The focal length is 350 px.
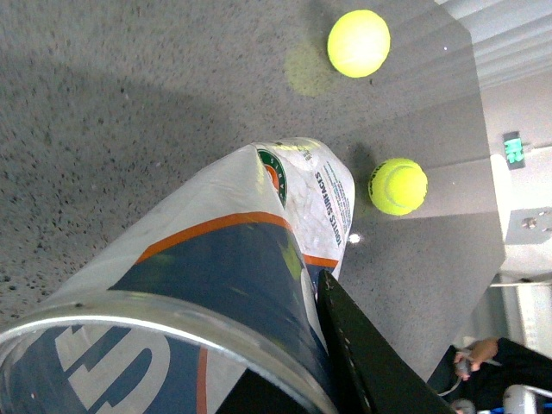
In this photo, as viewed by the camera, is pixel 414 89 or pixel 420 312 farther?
pixel 414 89

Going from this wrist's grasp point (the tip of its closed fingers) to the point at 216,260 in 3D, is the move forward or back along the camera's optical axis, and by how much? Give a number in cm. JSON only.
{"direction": "back", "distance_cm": 2.7}

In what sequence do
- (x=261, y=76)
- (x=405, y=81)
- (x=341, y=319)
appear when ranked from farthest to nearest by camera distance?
(x=405, y=81) → (x=261, y=76) → (x=341, y=319)

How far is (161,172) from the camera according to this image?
0.225 metres

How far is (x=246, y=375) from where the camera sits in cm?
6.2

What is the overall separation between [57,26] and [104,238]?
0.120 metres

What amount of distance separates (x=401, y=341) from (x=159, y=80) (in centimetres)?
42.2

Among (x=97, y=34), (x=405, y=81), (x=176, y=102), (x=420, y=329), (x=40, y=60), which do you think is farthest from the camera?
(x=405, y=81)

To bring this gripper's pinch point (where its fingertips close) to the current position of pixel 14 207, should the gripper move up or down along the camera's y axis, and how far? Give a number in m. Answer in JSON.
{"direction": "up", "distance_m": 0.024}

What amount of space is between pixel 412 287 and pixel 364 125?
24.4 cm

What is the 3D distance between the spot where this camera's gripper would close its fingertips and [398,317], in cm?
40.4

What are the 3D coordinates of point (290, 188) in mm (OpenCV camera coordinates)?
(7, -11, 155)

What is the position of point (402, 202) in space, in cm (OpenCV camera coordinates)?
(14.3, -1.1, 38.7)

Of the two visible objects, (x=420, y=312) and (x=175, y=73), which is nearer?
(x=175, y=73)

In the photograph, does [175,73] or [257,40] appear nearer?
[175,73]

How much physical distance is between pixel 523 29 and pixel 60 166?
3.854 ft

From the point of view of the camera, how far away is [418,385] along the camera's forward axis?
60 millimetres

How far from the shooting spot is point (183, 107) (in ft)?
0.799

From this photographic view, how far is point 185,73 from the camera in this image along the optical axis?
0.813 feet

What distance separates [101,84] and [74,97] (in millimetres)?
19

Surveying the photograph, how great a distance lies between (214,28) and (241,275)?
0.847 feet

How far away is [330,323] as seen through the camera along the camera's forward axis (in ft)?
0.248

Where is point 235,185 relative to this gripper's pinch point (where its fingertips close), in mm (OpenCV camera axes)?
(-22, -30, 6)

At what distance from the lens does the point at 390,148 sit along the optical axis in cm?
49.1

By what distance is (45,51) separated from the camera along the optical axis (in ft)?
0.600

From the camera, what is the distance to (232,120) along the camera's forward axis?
0.906 ft

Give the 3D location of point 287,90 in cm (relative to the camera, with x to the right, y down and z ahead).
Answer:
(1.2, -11.9, 33.4)
